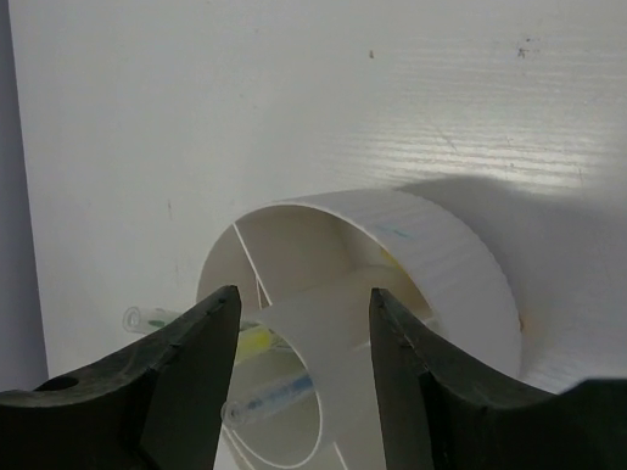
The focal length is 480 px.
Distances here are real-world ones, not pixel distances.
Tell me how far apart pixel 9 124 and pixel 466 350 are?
2.152ft

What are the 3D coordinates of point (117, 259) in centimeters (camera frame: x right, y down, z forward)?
(-19.6, 2.5, 48.0)

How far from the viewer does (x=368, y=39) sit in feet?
0.865

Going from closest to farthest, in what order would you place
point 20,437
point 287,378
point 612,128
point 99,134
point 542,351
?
point 20,437
point 287,378
point 612,128
point 542,351
point 99,134

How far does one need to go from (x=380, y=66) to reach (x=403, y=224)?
114 millimetres

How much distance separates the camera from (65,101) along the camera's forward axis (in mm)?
494

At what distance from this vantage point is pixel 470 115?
235mm

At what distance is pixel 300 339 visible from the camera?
17.6 cm

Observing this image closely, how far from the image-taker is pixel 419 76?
0.248 metres

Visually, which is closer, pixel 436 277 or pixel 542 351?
pixel 436 277

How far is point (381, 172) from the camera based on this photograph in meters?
0.272

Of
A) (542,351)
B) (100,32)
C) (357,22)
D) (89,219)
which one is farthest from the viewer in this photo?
(89,219)

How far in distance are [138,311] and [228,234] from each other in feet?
0.894

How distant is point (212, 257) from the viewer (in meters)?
0.236

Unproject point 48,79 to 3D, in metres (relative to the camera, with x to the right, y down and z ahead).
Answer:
(-0.283, -0.166, 0.509)

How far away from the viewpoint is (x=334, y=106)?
0.286 meters

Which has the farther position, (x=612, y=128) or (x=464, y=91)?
(x=464, y=91)

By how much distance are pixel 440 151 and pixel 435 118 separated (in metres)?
0.017

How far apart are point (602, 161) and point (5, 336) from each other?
0.731 meters

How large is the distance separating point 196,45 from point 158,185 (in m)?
0.123

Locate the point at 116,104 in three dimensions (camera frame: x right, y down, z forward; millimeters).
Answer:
(-179, -119, 434)

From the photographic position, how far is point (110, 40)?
42.4cm

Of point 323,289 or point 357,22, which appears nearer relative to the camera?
point 323,289
